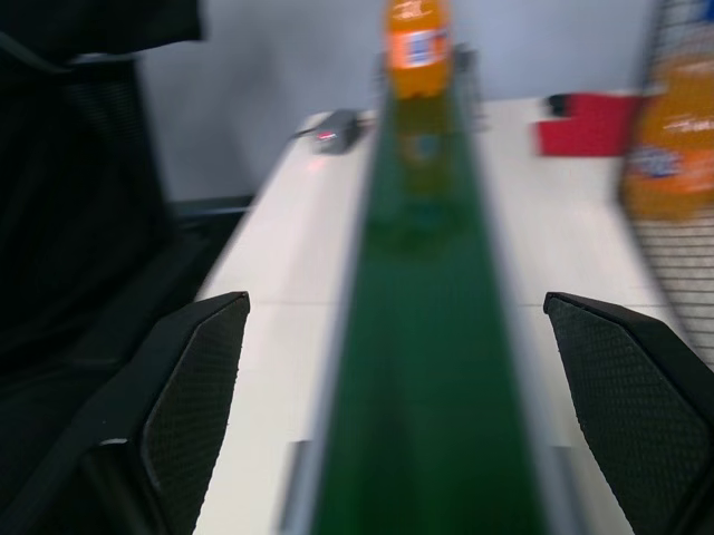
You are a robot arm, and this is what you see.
Query: Compare the depth of the bottle near x=418, y=46 and the spot at pixel x=580, y=322. Which is farther?
Result: The bottle near x=418, y=46
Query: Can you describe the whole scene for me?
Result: A long green strip with pale edges runs across a white table towards a grey wall, with a bottle of orange liquid at its far end. Another orange bottle sits by a mesh on the right, near a red object, and dark material fills the left side. Two black gripper fingers reach in from the bottom corners.
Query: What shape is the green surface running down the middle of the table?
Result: A long, straight strip
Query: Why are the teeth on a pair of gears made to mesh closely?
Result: Close meshing lets one gear turn the other smoothly without slipping.
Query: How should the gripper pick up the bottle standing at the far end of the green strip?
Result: Close the fingers gently around its sides and keep it upright while lifting.
Query: Give me the direct distance from the spot at pixel x=310, y=284 to the bottle near x=418, y=46. Measure in inches.
Result: 9.5 inches
